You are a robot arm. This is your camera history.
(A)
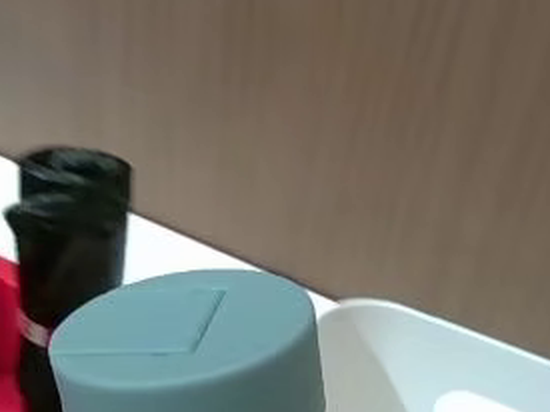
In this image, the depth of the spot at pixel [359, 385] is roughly 14.0 inches.
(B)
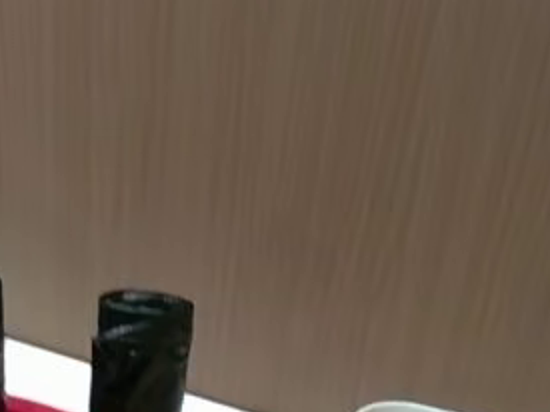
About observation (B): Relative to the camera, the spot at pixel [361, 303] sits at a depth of 21.1 inches.
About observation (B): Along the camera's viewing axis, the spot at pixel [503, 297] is 19.8 inches out.
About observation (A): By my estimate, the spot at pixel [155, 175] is 22.1 inches from the camera.
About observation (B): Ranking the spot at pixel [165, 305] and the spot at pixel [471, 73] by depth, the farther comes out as the spot at pixel [471, 73].
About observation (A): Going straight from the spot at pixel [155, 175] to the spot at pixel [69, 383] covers 17.6 inches.
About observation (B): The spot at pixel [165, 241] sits 22.5 inches from the camera.
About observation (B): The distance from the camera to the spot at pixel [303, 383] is 22.3 inches.
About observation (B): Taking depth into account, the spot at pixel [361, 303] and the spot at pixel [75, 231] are 8.8 inches apart.
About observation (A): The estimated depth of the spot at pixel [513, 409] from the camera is 13.0 inches.
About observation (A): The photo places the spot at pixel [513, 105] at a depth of 16.3 inches.
